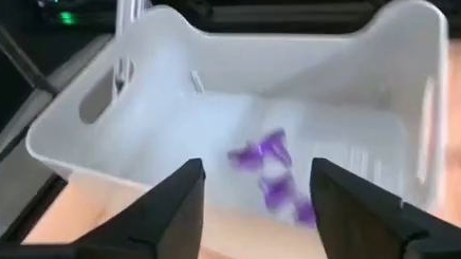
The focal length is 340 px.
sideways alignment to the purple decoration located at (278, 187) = 1.9 centimetres to the right
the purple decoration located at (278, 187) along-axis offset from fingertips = 8.5 centimetres
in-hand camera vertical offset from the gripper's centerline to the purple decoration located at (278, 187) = 6.0 centimetres down
